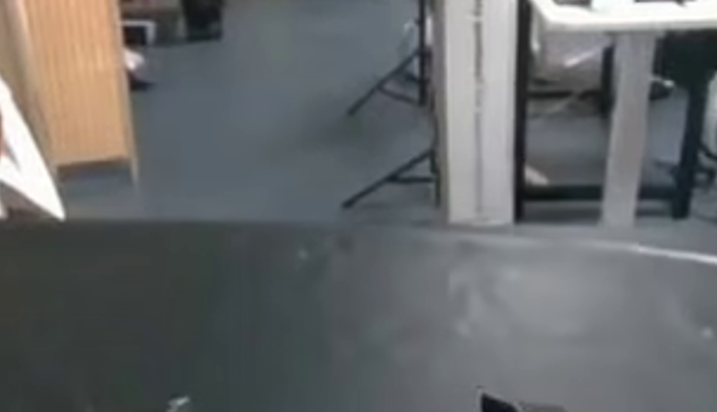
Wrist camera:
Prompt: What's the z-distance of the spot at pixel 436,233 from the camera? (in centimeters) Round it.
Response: Around 63 cm.

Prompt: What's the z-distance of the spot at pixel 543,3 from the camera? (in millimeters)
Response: Roughly 1415 mm.

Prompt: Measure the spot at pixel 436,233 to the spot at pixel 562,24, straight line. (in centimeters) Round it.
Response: Somewhere around 79 cm.

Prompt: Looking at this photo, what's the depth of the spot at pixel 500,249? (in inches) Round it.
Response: 24 in.

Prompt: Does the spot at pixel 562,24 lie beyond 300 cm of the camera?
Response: no

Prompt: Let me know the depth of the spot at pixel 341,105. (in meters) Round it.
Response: Estimated at 3.63 m.

